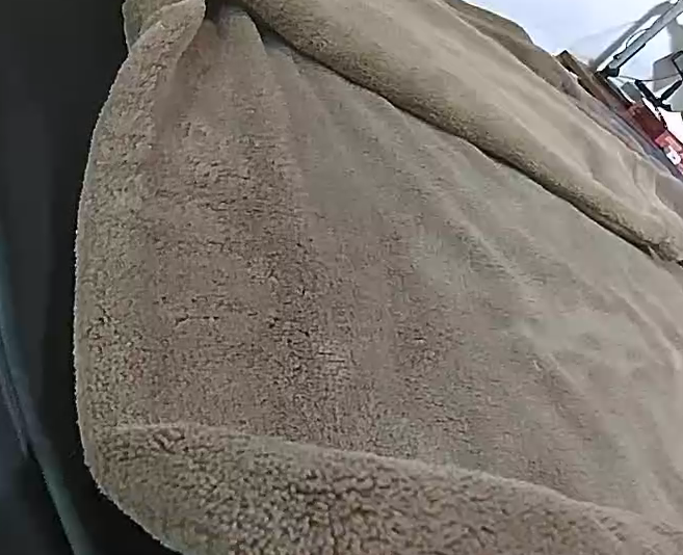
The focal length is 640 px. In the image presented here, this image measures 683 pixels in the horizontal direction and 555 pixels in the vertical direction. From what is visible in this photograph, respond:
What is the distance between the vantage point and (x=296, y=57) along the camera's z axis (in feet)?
0.89

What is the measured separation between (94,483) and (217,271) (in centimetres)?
6.2

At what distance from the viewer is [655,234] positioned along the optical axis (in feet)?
1.25

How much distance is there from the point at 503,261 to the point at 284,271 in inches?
4.18

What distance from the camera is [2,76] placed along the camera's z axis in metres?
0.18

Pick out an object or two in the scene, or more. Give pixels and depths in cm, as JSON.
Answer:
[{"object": "tan fleece garment", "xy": [423, 319], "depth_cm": 19.1}]

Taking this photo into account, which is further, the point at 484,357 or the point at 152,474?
the point at 484,357

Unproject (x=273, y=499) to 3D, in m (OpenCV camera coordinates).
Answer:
(-0.011, 0.034, 0.095)

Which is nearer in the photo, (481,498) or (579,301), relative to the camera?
(481,498)

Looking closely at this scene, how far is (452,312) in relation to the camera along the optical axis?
0.662 ft

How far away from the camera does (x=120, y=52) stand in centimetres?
22.7

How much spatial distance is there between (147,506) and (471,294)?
0.473 feet

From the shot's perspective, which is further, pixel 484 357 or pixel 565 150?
pixel 565 150

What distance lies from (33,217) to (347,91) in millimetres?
159

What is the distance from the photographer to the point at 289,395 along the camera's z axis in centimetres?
14.4

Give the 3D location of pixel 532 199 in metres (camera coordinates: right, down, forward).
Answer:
(0.095, -0.042, 0.313)

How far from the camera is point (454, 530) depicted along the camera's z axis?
99 mm

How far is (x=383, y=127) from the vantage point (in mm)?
268
